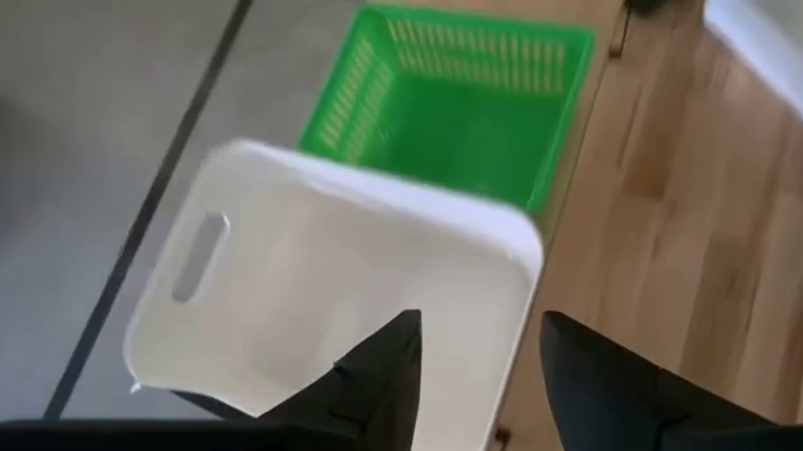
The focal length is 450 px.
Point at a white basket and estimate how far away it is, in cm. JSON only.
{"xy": [334, 291], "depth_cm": 30.8}
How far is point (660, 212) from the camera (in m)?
0.418
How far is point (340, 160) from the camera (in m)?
0.311
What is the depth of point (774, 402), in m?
0.356
